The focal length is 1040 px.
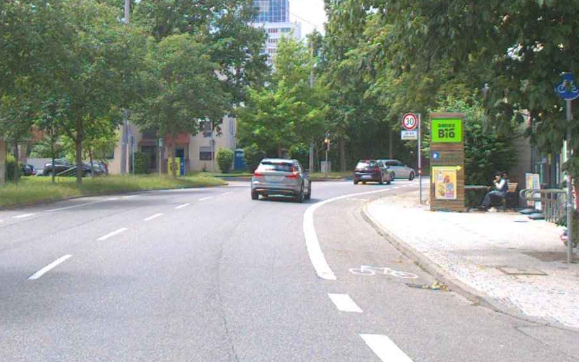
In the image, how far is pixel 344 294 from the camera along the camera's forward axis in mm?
12681

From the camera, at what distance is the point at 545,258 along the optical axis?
1789cm

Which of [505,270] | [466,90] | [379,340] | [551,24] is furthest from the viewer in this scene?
[466,90]

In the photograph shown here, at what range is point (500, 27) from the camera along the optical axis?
64.9 ft

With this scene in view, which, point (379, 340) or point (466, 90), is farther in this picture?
point (466, 90)

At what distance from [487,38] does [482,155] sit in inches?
772

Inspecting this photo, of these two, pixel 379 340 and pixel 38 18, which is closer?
pixel 379 340

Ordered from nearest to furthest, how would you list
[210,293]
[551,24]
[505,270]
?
[210,293]
[505,270]
[551,24]

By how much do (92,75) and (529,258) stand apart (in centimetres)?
2738

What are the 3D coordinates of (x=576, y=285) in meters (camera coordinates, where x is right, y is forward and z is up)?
(3.78, 14.40, -1.31)

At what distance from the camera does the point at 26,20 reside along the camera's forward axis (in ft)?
108

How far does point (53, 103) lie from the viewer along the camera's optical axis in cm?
4096

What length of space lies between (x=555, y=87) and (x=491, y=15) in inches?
68.9

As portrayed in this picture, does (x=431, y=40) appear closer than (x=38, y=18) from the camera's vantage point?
Yes

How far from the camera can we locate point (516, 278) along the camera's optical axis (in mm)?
15310

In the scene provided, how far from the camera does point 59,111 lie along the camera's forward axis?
135 feet

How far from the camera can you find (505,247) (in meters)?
20.5

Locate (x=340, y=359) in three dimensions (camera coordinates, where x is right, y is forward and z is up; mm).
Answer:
(386, 8210, -1313)

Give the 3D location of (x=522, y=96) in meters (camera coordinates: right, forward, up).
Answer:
(3.79, 17.60, 1.34)

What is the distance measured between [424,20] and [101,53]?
28650mm

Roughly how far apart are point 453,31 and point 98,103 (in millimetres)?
27555

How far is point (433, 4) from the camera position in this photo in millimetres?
17612

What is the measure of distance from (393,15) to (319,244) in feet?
16.2
